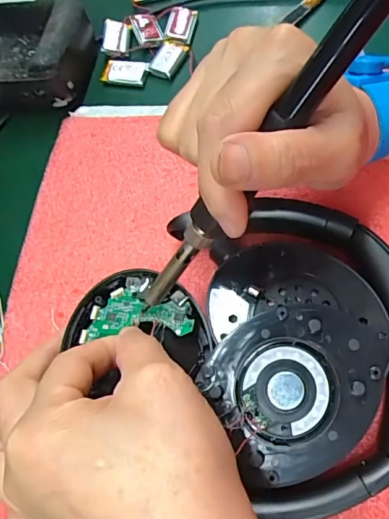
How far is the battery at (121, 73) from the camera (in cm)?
33.0
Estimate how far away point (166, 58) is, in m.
0.330
